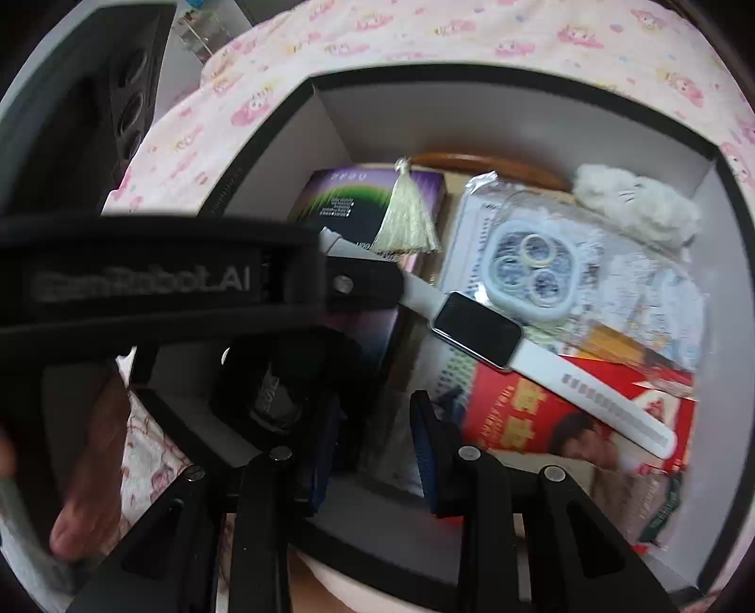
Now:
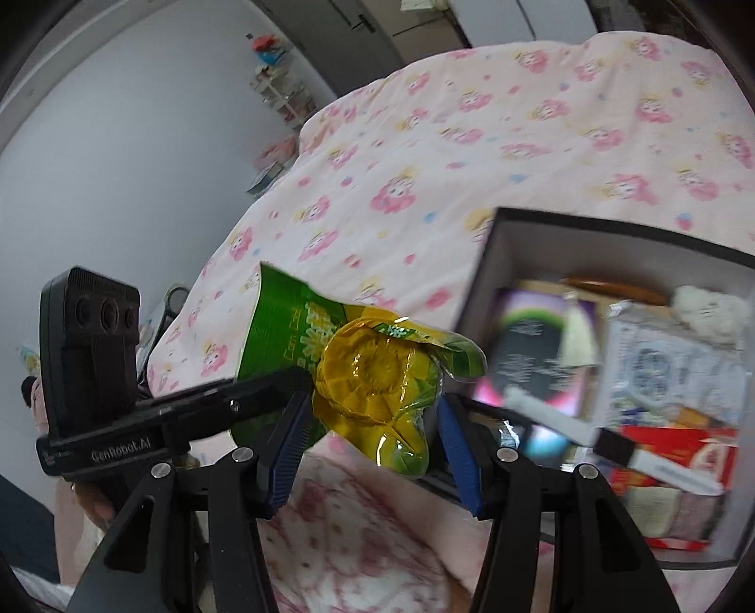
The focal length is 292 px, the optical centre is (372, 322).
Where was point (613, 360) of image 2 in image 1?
[464, 244]
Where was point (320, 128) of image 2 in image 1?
[221, 62]
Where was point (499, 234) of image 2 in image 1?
[308, 103]
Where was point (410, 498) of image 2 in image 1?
hidden
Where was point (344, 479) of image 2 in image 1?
hidden
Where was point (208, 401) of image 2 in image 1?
on the gripper
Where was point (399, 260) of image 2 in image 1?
hidden
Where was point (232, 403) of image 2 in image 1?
on the gripper
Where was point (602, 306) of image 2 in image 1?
[458, 182]
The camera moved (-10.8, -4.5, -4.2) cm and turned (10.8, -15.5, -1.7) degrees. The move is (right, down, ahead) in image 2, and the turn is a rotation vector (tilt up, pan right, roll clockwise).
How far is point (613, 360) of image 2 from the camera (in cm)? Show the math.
Match in image 1: (464, 244)
Lens distortion: too large to triangulate
Depth ≈ 18.1 cm
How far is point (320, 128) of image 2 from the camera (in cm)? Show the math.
Match in image 1: (221, 62)
Lens distortion: too large to triangulate
Depth ≈ 92.4 cm
